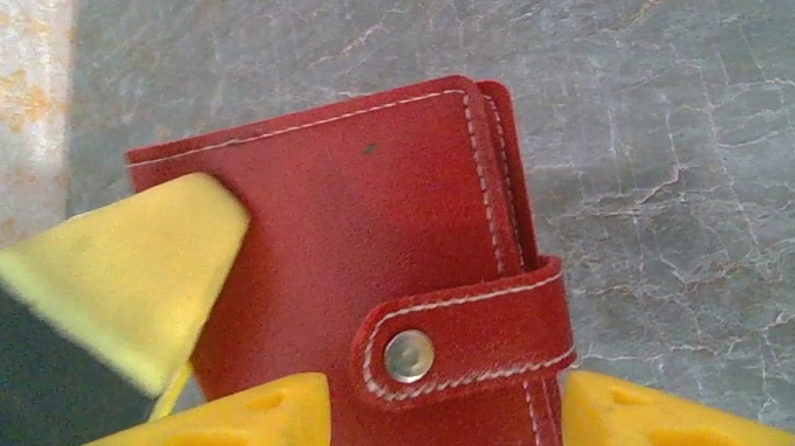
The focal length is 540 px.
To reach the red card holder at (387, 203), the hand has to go left.
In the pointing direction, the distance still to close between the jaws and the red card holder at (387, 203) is 1.1 inches.
